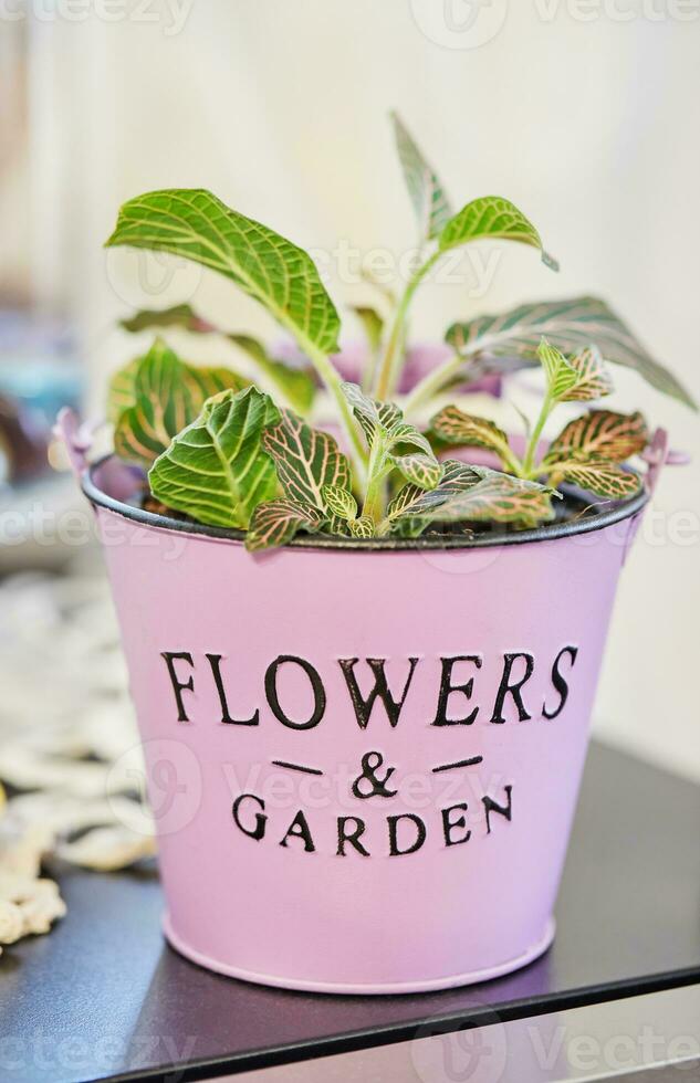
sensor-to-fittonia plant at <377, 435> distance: 14.5 in.
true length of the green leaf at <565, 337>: 2.3 in.
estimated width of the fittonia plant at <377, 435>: 4.8 in.
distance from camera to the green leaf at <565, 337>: 16.4 in.
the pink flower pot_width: 5.4 in.
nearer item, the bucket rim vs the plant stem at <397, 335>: The bucket rim.
